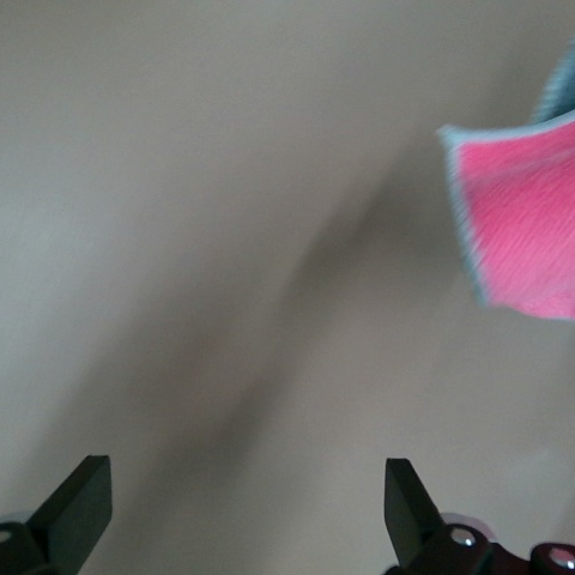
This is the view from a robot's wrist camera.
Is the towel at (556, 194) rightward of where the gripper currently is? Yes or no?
yes

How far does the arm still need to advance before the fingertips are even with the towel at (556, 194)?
about 35 mm

